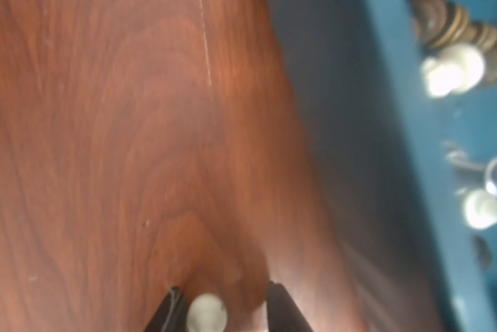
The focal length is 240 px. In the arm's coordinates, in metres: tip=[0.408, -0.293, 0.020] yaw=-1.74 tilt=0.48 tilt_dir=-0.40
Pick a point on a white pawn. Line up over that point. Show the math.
White pawn: at (207, 315)
Spot straight below the gripper: (229, 278)
Error right in the picture ≈ -0.010 m
Error up in the picture ≈ -0.009 m
Picture right, in the arm's axes = (cos(yaw), sin(yaw)) = (cos(-1.74), sin(-1.74)) = (-0.168, -0.986)
Picture up, in the arm's axes = (-sin(yaw), cos(yaw)) = (0.986, -0.168)
Move = error right · picture right + error up · picture up = -0.010 · (-0.168, -0.986) + (-0.009) · (0.986, -0.168) = (-0.007, 0.011) m
Goal = tip + move = (0.408, -0.293) + (-0.007, 0.011) = (0.401, -0.282) m
Distance to move = √((-0.007)² + 0.011²) = 0.013 m
Lined up to begin with (within 0.02 m)? 0.013 < 0.02, so yes
